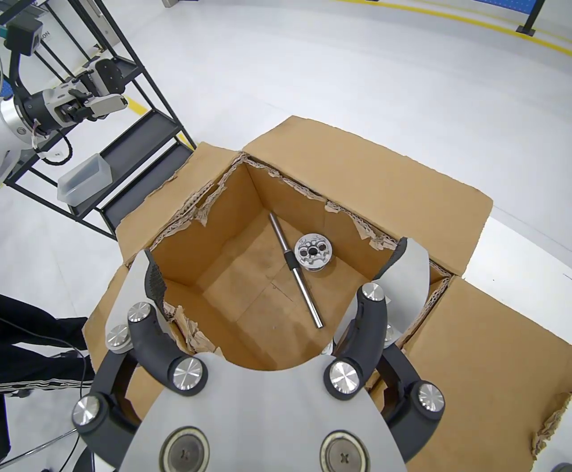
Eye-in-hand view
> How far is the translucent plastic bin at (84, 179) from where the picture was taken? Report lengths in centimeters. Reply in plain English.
I'd estimate 111.3 cm.
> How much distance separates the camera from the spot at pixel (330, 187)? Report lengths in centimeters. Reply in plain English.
Roughly 26.6 cm from the viewpoint.
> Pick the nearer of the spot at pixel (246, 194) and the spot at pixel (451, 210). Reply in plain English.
It's the spot at pixel (451, 210).
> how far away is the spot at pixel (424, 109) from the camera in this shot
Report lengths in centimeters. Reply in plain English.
Its depth is about 128.2 cm.
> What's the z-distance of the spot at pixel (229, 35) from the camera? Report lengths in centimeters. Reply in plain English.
Looks like 225.8 cm.
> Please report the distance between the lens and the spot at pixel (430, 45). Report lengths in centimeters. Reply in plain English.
Close to 150.9 cm.
